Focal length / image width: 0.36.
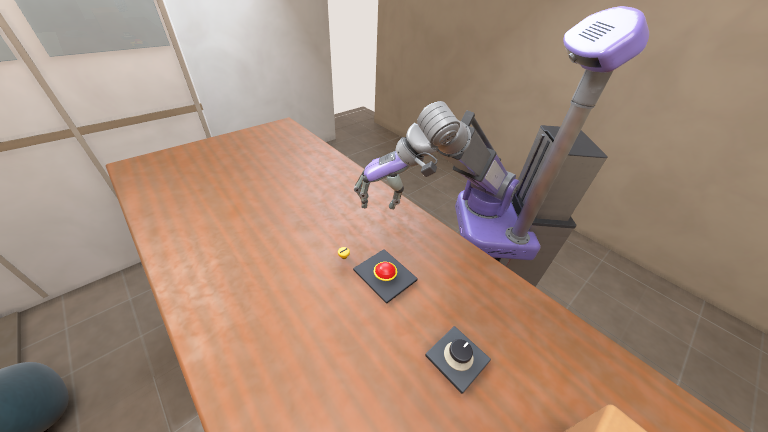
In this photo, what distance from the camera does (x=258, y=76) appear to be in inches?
101.55

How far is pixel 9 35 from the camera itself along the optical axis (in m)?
1.192

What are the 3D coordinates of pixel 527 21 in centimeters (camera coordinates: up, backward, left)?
(140.2, -214.4, -103.4)

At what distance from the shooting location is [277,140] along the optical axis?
1453mm

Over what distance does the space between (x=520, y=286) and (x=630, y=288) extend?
1817mm

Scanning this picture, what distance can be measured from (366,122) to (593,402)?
3.699m

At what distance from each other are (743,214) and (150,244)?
9.597ft

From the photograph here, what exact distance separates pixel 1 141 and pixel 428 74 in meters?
2.915

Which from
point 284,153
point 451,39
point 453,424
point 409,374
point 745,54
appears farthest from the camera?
point 451,39

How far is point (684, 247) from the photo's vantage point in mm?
1999

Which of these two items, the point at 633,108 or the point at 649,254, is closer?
the point at 633,108

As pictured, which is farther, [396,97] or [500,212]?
[396,97]

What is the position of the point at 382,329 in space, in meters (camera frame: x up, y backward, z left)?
(-0.286, -0.749, 0.004)

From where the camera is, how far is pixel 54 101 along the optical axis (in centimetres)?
136.7

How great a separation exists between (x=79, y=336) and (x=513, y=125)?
3.248 m

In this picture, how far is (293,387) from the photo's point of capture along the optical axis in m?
0.639

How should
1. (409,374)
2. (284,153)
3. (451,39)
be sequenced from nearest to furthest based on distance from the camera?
(409,374)
(284,153)
(451,39)

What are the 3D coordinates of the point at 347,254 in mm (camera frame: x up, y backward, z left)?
(-113, -872, 107)

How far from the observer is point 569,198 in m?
1.088

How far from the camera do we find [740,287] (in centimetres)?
187.0

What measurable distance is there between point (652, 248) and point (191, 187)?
287.1cm

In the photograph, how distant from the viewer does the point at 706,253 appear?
1926mm

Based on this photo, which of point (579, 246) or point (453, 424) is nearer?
point (453, 424)
